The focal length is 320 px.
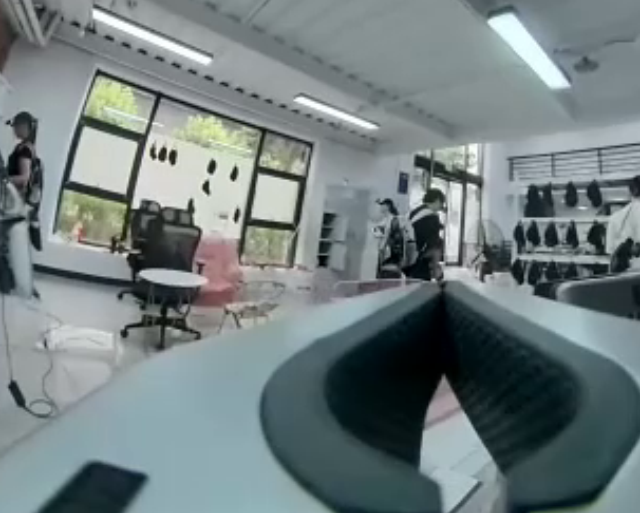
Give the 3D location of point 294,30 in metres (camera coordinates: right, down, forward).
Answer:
(-0.378, -2.003, 2.549)

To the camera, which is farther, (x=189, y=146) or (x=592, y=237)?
(x=189, y=146)

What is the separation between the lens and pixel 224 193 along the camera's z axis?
5130 millimetres

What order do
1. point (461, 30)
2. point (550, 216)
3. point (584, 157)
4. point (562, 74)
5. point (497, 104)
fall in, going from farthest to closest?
1. point (584, 157)
2. point (497, 104)
3. point (550, 216)
4. point (461, 30)
5. point (562, 74)

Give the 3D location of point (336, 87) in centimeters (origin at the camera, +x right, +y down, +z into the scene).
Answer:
(9.3, -182.7, 326.0)

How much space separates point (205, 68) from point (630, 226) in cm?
494.5

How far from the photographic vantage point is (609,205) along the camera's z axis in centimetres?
232.3

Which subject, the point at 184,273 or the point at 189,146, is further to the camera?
the point at 189,146

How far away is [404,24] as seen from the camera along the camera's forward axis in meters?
2.07

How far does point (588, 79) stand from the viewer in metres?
2.06

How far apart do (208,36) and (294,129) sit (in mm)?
2347

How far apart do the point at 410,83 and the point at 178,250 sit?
9.863 feet

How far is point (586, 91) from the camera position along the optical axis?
231.5 centimetres

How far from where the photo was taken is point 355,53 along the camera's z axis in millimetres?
2736

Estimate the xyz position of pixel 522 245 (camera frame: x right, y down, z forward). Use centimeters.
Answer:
(214.0, 1.2, 306.6)

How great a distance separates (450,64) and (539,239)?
7.016 ft

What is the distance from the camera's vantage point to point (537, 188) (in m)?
2.89

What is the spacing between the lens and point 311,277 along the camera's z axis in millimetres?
5279

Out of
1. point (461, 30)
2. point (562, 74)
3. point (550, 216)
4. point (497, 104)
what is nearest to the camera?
point (562, 74)

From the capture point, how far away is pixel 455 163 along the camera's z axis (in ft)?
15.96

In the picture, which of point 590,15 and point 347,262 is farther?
point 347,262

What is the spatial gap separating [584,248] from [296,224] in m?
4.48

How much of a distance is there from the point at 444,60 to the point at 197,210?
4038 millimetres
